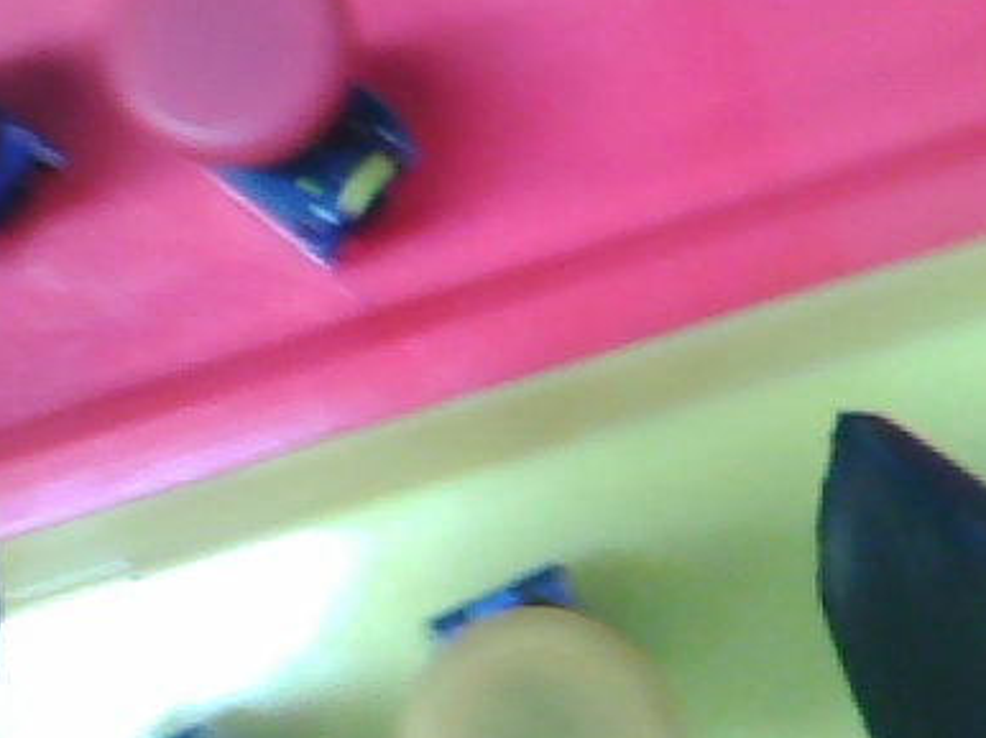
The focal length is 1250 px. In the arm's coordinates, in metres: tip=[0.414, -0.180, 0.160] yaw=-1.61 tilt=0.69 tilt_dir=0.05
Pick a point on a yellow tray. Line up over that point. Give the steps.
Yellow tray: pixel (261, 598)
Where the gripper would land: (471, 572)
Offset right in the picture: about -0.041 m
Offset up in the picture: about -0.004 m
Picture right, in the arm's axes = (cos(yaw), sin(yaw)) = (cos(-1.61), sin(-1.61)) = (-0.039, -0.999)
Picture up, in the arm's axes = (-sin(yaw), cos(yaw)) = (0.999, -0.039)
Move = offset right * picture right + offset up * picture up = -0.041 * (-0.039, -0.999) + (-0.004) * (0.999, -0.039) = (-0.002, 0.041) m
New position = tip + move = (0.414, -0.180) + (-0.002, 0.041) = (0.412, -0.139) m
Distance to move = sqrt((-0.002)^2 + 0.041^2) = 0.041 m
Lined up to begin with (within 0.02 m)? 0.041 >= 0.02, so no
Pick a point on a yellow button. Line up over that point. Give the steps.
Yellow button: pixel (540, 723)
Where the gripper would land: (471, 572)
Offset right in the picture: about 0.011 m
Offset up in the picture: about -0.021 m
Picture right, in the arm's axes = (cos(yaw), sin(yaw)) = (cos(-1.61), sin(-1.61)) = (-0.039, -0.999)
Picture up, in the arm's axes = (-sin(yaw), cos(yaw)) = (0.999, -0.039)
Move = offset right * picture right + offset up * picture up = 0.011 * (-0.039, -0.999) + (-0.021) * (0.999, -0.039) = (-0.021, -0.010) m
New position = tip + move = (0.414, -0.180) + (-0.021, -0.010) = (0.393, -0.190) m
Distance to move = sqrt((-0.021)^2 + (-0.010)^2) = 0.023 m
Lined up to begin with (within 0.02 m)? 0.023 >= 0.02, so no
